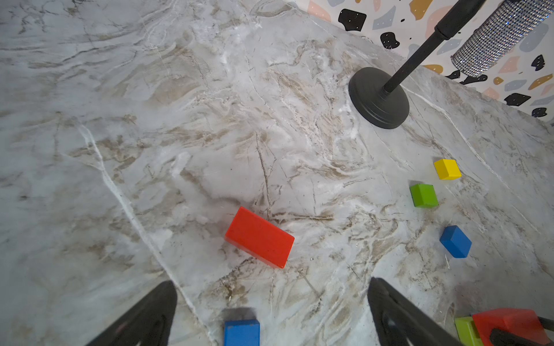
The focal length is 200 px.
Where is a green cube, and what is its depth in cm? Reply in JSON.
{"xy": [423, 195], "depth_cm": 28.0}
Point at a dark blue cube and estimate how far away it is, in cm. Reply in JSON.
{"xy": [455, 241], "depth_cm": 26.8}
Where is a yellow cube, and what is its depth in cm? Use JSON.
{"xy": [447, 169], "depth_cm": 31.6}
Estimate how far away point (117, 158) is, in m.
0.196
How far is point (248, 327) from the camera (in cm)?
16.7
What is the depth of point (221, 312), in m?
0.178
